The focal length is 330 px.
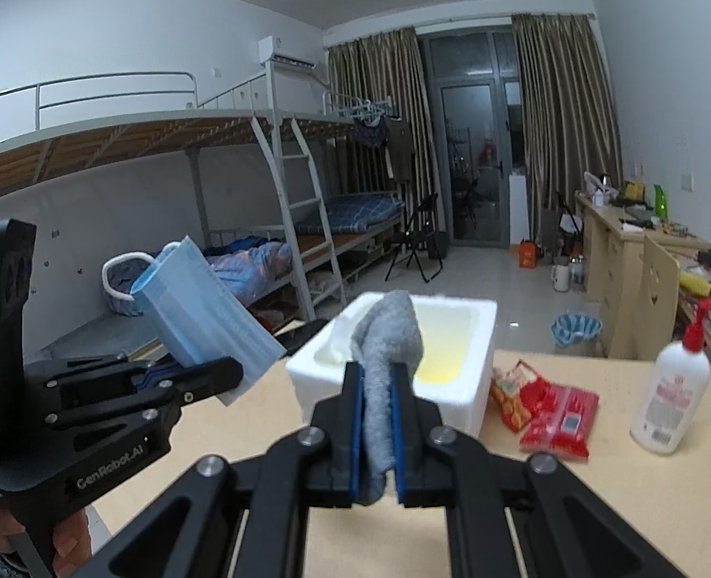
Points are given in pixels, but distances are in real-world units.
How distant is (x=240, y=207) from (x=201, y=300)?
2.975m

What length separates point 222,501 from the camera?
0.056 meters

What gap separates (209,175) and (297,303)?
1351mm

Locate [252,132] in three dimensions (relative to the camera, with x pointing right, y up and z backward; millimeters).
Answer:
(-812, 1196, -2260)

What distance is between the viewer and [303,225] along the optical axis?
131.76 inches

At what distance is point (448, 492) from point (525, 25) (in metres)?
4.033

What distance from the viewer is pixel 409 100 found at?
3.271 meters

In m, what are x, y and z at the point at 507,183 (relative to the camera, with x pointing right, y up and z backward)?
(1.677, 1.173, -3.267)

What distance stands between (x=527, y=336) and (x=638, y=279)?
82.2 cm

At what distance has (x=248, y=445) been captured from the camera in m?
0.404

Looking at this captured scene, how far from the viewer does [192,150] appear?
2.307m

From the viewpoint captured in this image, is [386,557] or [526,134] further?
[526,134]

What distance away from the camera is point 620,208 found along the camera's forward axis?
1.830m

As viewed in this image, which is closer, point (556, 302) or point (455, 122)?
point (556, 302)

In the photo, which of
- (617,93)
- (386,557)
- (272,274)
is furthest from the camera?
(617,93)

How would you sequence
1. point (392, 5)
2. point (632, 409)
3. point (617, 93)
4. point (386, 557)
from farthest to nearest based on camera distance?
1. point (392, 5)
2. point (617, 93)
3. point (632, 409)
4. point (386, 557)

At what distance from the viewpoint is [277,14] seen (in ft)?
8.988

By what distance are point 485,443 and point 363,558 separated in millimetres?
204

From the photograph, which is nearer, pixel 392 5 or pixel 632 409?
pixel 632 409

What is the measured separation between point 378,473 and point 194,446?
0.437m

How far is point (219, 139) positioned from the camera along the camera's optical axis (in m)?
2.230

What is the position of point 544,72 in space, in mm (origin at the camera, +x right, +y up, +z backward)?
(1910, 2247, -2442)

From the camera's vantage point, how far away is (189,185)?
2.352 metres
